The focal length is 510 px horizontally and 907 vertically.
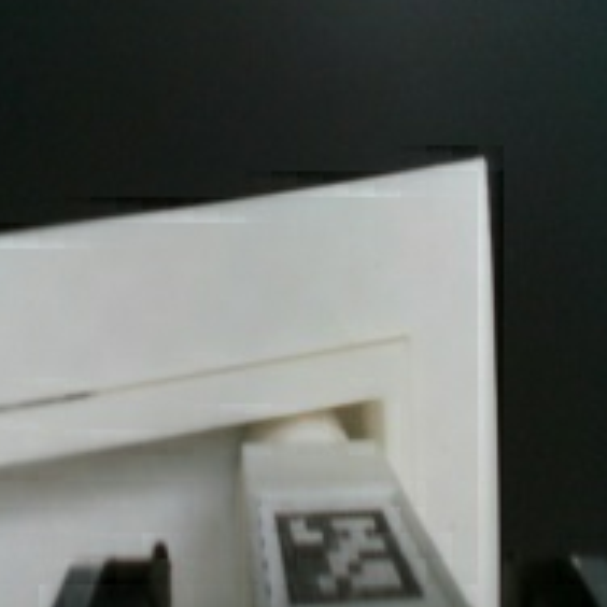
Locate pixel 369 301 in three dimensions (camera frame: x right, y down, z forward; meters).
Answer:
(0.015, 0.000, 0.113)

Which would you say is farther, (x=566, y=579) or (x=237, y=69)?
(x=237, y=69)

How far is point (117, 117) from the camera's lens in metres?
0.131

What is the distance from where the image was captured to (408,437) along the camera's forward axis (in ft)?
0.382

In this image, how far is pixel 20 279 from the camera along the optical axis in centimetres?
10.3

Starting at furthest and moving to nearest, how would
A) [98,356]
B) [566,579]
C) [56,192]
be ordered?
1. [56,192]
2. [98,356]
3. [566,579]

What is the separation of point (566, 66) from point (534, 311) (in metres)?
0.040

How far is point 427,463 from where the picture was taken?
0.117 metres

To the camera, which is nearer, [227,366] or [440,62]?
[227,366]

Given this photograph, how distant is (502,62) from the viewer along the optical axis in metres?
0.144

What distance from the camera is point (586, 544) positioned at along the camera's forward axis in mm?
158

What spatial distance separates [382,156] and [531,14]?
0.157 ft

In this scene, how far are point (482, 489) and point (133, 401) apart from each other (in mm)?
80

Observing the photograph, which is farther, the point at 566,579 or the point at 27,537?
the point at 27,537

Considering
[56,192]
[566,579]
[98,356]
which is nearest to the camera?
[566,579]

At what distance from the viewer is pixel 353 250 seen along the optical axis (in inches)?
4.42

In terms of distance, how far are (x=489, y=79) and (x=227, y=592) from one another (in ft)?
0.354

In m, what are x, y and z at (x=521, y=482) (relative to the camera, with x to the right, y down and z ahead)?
(0.065, 0.030, 0.153)

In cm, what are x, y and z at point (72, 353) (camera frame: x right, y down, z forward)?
(-4.8, 0.6, 10.5)

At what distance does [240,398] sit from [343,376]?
0.023 meters

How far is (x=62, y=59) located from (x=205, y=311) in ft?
0.184

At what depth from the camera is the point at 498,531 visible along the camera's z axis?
0.503ft

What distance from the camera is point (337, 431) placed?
0.117 m
